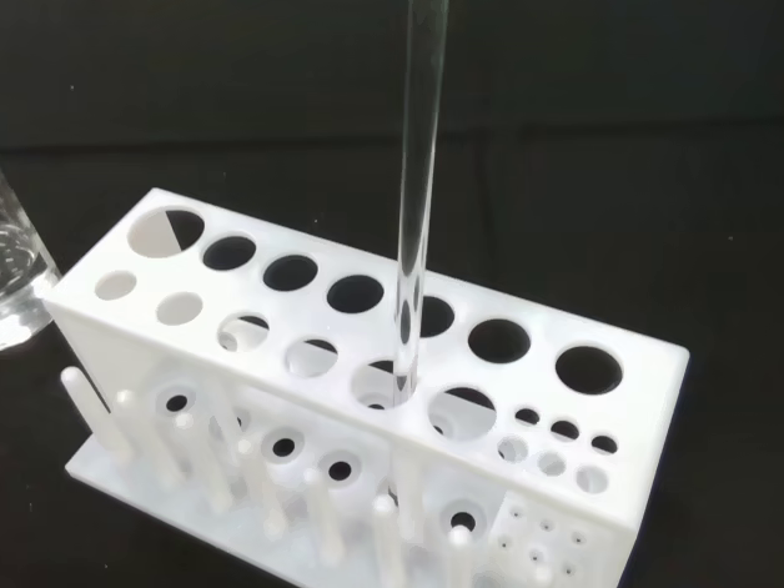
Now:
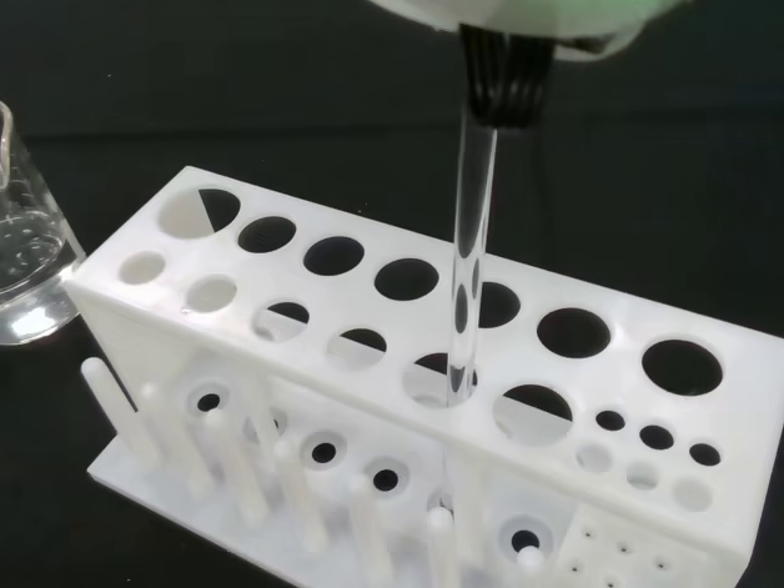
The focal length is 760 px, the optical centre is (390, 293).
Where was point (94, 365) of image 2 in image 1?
[72, 374]
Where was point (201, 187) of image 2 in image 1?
[168, 209]
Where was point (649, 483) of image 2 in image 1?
[558, 470]
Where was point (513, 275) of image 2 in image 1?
[449, 290]
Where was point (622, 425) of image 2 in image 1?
[537, 420]
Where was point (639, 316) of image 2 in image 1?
[555, 325]
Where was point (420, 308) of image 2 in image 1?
[367, 320]
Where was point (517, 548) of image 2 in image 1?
[451, 528]
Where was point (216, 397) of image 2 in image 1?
[184, 398]
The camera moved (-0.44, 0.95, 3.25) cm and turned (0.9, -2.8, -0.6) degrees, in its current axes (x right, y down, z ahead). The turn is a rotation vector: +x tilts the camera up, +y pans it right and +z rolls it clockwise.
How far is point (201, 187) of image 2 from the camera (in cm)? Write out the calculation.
In image 1: (168, 209)
Lens distortion: small
Without the rotation = (168, 209) rotated by (-0.9, 2.8, 0.6) degrees = (209, 220)
Shift in y = 220 - 187 = 33 px
Pixels from centre = 220 - 293 = -73 px
Depth = (focal length · move down - pixels from centre · move ahead) / shift = (760 · 0.95 - (-73) · 3.25) / 33 = (722 - (-237.25)) / 33 = 959.25 / 33 = 29.1 cm
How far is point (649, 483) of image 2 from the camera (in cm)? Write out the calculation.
In image 1: (558, 470)
Lens distortion: small
Without the rotation = (558, 470) rotated by (-0.9, 2.8, 0.6) degrees = (596, 487)
Shift in x = 596 - 649 = -53 px
Pixels from centre = 596 - 390 = 206 px
Depth = (focal length · move right - pixels from centre · move ahead) / shift = (760 · (-0.44) - 206 · 3.25) / (-53) = (-334.4 - 669.5) / (-53) = -1003.9 / (-53) = 18.9 cm
